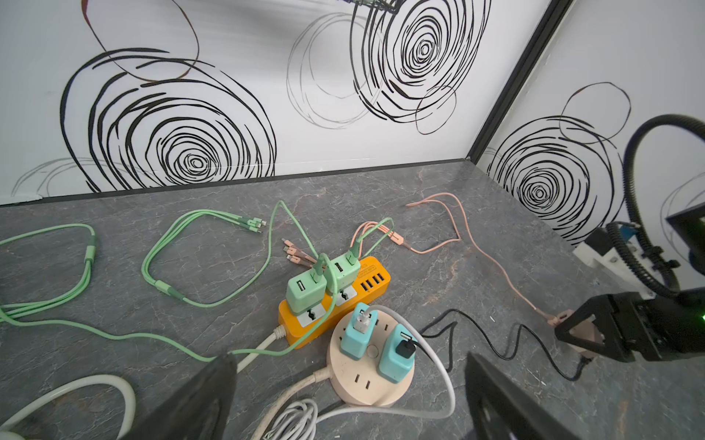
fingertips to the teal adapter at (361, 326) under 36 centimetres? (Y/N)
Y.
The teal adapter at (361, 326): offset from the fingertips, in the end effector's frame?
Right 1.3 centimetres, down 11.0 centimetres, forward 11.7 centimetres.
